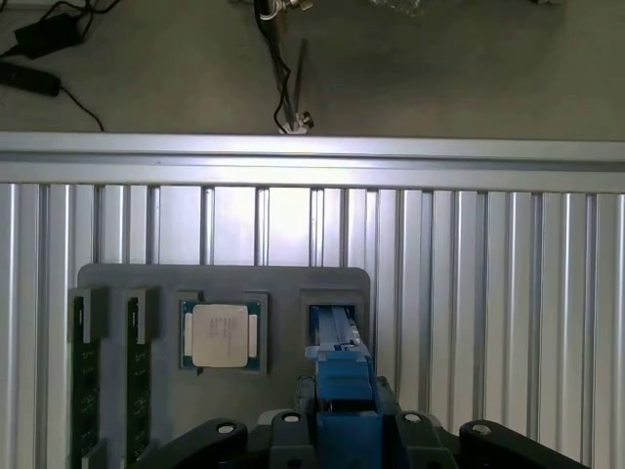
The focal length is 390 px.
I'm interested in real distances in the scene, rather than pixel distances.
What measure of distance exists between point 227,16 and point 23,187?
106.4 centimetres

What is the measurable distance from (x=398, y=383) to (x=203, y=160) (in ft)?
0.700

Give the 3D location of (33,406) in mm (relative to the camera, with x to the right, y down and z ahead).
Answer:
(-201, 121, 275)

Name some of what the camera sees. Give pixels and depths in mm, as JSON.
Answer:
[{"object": "disk", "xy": [339, 376], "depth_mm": 129}, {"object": "CPU chip", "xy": [221, 335], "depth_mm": 253}, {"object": "parts holder", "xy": [283, 283], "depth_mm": 266}]

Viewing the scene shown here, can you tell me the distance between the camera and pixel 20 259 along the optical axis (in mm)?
276

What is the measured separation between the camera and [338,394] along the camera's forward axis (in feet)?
0.410

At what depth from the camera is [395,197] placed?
0.278m

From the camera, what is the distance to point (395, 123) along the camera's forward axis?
1.129 metres

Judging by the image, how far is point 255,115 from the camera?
113.2 centimetres

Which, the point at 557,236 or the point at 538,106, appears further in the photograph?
the point at 538,106

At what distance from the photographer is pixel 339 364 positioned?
0.132 metres

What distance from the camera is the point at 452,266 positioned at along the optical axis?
27.7cm

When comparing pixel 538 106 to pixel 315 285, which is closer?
pixel 315 285

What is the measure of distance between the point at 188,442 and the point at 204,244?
19.2 cm

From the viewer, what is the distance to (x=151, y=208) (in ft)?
0.913

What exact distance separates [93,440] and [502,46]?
1345mm

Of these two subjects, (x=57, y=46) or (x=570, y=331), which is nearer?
(x=570, y=331)

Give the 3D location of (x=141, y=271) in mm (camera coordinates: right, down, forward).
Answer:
(-118, 22, 266)
